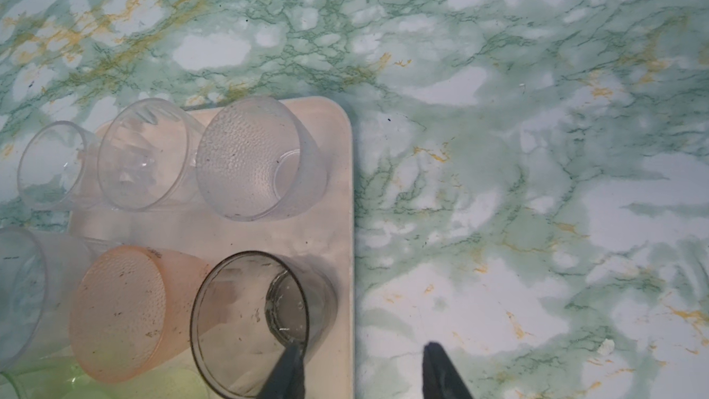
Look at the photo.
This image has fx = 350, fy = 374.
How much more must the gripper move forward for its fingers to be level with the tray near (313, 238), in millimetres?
160 mm
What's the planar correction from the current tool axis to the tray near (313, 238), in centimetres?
Left: 3.4 cm / down: 8.9 cm
